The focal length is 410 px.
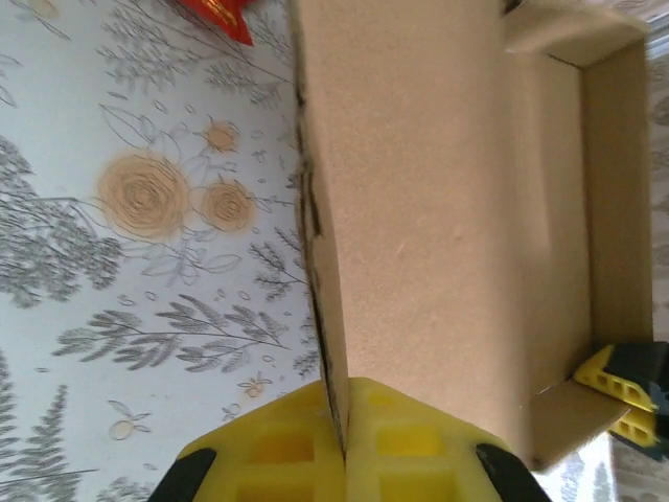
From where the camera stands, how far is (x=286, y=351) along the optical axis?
9.11 inches

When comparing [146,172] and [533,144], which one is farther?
[533,144]

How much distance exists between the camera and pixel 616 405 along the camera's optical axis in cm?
30.2

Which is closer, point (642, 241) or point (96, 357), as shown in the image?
point (96, 357)

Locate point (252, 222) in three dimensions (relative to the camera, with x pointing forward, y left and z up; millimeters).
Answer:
(227, 48, 16)

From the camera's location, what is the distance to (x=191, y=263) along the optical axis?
0.202 meters

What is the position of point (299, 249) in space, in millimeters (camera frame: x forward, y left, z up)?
(246, 23, 1)

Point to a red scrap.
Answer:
(215, 13)

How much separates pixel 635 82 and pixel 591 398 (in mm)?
239

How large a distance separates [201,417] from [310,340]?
73mm

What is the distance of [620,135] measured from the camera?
1.017 ft

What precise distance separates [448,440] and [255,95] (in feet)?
0.736

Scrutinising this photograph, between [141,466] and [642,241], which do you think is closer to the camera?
[141,466]

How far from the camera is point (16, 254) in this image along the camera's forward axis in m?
0.157

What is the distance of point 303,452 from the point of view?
0.237ft

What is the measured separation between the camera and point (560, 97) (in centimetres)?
30.5

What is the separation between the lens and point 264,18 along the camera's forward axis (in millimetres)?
252

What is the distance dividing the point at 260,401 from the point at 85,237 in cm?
11.7
